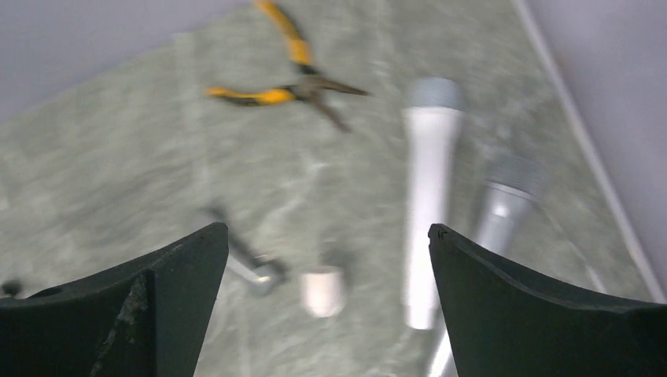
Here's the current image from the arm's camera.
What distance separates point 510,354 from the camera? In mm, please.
From the lens, point 510,354 is about 78 millimetres away.
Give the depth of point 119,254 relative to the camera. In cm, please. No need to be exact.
Point 119,254 has a depth from the camera of 37 centimetres.
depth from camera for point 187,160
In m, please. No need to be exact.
Point 187,160 sits 0.37 metres from the camera.
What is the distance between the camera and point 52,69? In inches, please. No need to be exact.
The depth of point 52,69 is 14 inches.
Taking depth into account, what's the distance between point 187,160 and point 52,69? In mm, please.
The actual distance between point 187,160 and point 52,69 is close to 161 millimetres.
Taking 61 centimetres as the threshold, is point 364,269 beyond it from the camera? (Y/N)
N
